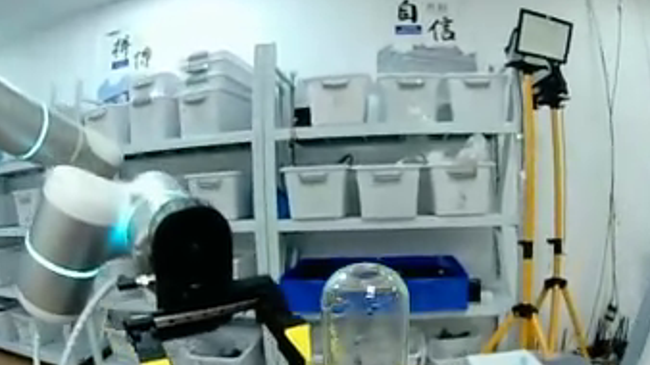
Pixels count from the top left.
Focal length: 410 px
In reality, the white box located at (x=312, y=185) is twenty-five centimetres wide.
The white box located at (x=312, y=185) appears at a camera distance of one hundred seventy-five centimetres.
